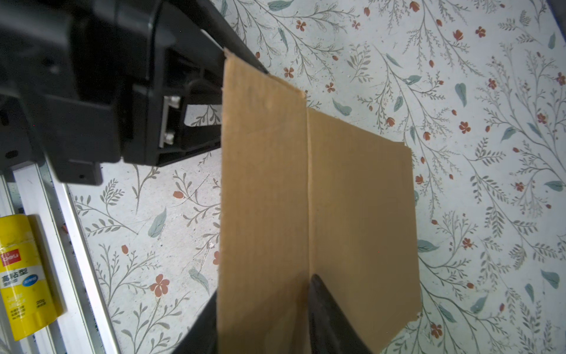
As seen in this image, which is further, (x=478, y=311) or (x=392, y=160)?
(x=478, y=311)

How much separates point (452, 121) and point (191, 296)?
1.247 ft

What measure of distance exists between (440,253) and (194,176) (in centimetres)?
30.8

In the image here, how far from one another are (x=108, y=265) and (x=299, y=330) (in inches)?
8.11

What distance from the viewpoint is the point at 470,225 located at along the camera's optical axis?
0.255 meters

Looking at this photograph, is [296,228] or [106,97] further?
[296,228]

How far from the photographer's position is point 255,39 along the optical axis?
0.242m

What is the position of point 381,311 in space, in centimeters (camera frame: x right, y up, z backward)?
(7.6, -9.1, -13.9)

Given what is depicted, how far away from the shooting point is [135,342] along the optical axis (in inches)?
7.58

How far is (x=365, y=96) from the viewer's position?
254mm

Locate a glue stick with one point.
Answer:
(21, 276)

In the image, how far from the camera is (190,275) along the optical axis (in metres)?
0.205

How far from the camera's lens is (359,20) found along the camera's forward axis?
0.265 metres

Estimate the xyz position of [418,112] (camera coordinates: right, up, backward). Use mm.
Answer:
(194, 74, -262)

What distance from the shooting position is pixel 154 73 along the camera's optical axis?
0.233ft

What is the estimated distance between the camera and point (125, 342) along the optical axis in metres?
0.192

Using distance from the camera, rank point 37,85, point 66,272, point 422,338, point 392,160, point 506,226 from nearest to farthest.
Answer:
point 37,85 < point 392,160 < point 66,272 < point 422,338 < point 506,226

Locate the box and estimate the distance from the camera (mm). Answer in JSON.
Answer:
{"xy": [361, 189], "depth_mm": 132}

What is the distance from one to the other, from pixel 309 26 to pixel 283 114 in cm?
22.5
